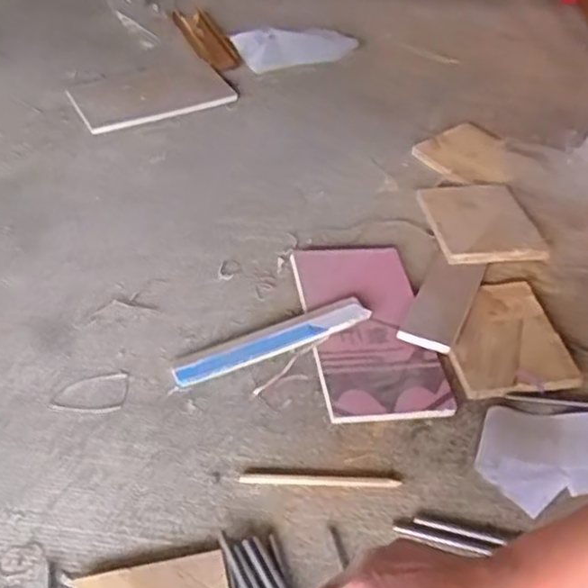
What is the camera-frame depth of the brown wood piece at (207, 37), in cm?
116.0
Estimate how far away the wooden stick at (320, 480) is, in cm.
57.9
